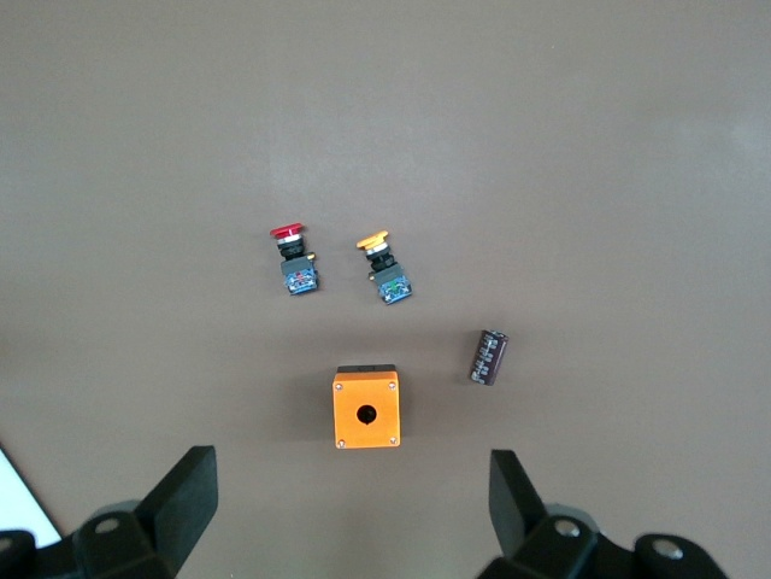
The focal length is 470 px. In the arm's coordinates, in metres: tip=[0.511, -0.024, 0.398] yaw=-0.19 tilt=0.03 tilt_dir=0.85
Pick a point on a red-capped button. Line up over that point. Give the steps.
Red-capped button: at (290, 229)
Where the gripper would land: (370, 312)
Error right in the picture ≈ -0.087 m
Error up in the picture ≈ 0.097 m
Picture right, in the arm's axes = (cos(yaw), sin(yaw)) = (cos(-0.19), sin(-0.19)) = (0.982, -0.189)
Picture up, in the arm's axes = (-sin(yaw), cos(yaw)) = (0.189, 0.982)
Move = error right × picture right + error up × picture up = -0.087 × (0.982, -0.189) + 0.097 × (0.189, 0.982) = (-0.067, 0.112) m
Target = tip + move = (0.511, -0.024) + (-0.067, 0.112) = (0.444, 0.088) m
Distance to move = √((-0.067)² + 0.112²) = 0.131 m
Lined up to begin with (within 0.02 m)? 0.131 ≥ 0.02, so no
